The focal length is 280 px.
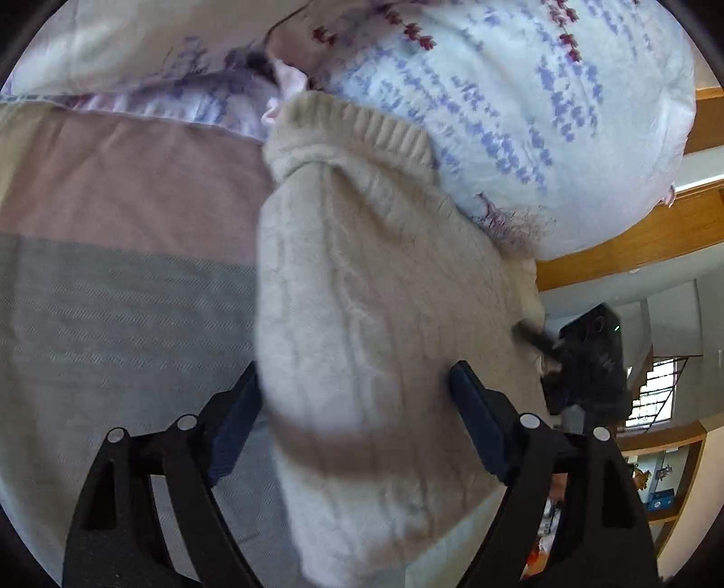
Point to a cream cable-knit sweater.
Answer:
(371, 326)

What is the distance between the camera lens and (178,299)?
0.091 metres

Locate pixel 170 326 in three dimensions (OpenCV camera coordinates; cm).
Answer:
(-7.2, 1.0, 8.7)

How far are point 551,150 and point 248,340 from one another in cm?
22.4

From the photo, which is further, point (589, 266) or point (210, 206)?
point (589, 266)

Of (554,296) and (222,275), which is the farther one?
(554,296)

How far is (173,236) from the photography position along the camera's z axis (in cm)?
9.4

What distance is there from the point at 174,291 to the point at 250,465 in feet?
0.255

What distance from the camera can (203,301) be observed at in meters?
0.099

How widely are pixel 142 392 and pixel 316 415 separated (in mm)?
67

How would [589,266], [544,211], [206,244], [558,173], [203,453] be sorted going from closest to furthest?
[203,453] → [206,244] → [558,173] → [544,211] → [589,266]

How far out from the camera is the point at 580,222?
208 mm

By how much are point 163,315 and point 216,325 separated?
23 millimetres

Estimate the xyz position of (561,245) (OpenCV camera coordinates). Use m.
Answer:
(0.234, -0.062, 0.258)

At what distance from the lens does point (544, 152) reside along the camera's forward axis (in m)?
0.146

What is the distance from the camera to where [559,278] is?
132.7cm

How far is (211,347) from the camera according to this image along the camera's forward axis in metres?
0.097

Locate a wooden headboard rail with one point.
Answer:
(634, 244)

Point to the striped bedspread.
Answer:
(118, 298)

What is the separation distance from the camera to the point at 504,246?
28.2 cm
